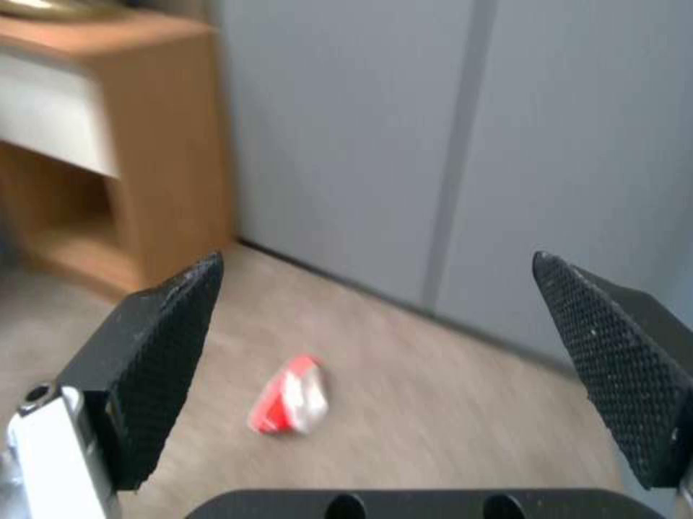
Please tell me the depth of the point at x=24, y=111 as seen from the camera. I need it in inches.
27.1 inches

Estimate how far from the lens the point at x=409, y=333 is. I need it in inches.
35.6 inches

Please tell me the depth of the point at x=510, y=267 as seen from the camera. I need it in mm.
760 millimetres

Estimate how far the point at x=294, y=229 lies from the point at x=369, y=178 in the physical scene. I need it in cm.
26.6 centimetres

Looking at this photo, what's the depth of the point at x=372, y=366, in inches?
32.1 inches

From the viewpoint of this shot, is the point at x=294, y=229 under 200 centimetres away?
yes

